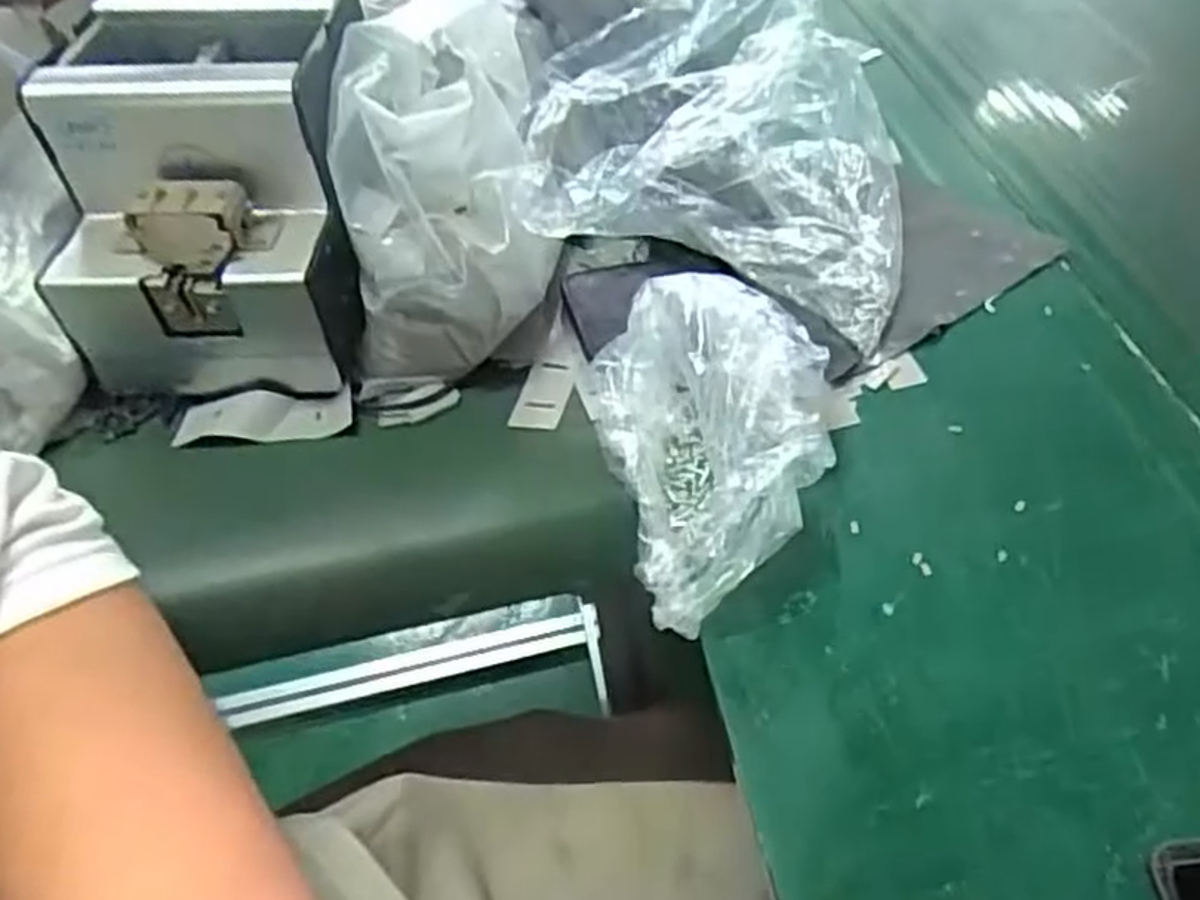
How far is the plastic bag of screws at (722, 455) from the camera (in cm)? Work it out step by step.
Endpoints: (697, 273), (697, 637)
True size ≈ 17.0 cm
Size in the image = 637 - 273 = 364 px
Focal length ≈ 970 px
Distance from the camera = focal length · true size / size in the image = 970 · 17.0 / 364 = 45.3 cm
